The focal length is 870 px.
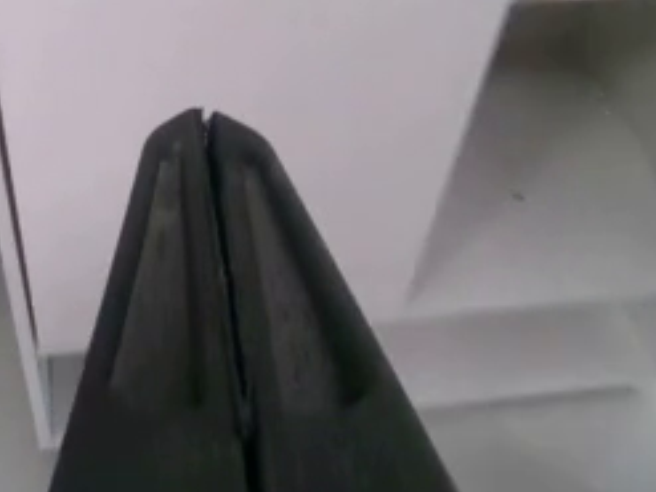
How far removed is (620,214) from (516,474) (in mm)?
209

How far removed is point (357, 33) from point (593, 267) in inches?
12.97

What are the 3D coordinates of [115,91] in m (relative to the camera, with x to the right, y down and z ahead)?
(-0.099, -0.072, 0.397)

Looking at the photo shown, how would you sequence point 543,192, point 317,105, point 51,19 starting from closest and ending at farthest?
point 51,19, point 317,105, point 543,192

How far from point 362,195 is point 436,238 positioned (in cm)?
17.0

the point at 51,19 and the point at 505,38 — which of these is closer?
the point at 51,19

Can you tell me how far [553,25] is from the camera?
2.655ft

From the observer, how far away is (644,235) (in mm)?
698

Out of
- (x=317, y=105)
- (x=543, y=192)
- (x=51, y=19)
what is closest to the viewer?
(x=51, y=19)

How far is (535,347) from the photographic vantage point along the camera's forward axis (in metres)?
0.754

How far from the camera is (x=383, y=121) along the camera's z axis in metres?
0.467

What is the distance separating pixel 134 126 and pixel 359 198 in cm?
14.6

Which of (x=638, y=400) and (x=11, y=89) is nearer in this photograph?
(x=11, y=89)

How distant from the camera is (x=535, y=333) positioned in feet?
2.478

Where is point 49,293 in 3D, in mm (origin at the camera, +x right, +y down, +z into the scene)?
(-164, 29, 501)

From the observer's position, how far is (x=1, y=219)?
1.472 feet

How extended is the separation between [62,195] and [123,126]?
0.185 feet

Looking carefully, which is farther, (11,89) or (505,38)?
(505,38)

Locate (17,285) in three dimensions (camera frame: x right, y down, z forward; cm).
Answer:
(-18.0, 2.4, 48.9)

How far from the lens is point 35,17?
1.155 feet

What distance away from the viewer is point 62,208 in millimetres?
449

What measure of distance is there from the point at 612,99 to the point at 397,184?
341 mm

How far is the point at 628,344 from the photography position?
0.763 metres
